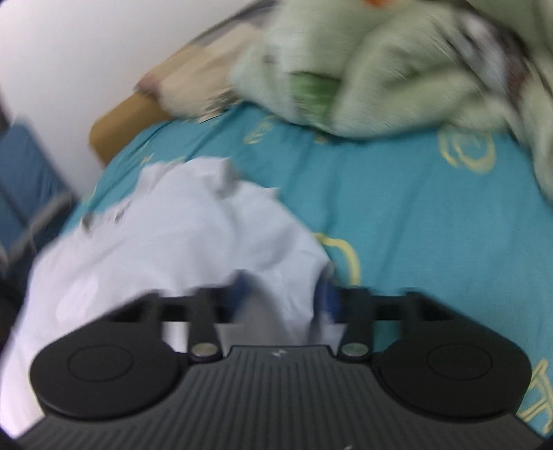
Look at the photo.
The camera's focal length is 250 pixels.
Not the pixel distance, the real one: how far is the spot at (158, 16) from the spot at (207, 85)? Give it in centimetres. Approximately 52.7 centimetres
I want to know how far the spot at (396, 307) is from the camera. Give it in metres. Approximately 0.078 metres
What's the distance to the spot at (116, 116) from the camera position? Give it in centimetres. Approximately 82.8 centimetres
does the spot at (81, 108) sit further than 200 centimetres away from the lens No
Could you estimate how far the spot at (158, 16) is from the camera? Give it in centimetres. Approximately 73.6 centimetres
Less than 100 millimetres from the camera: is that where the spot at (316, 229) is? No
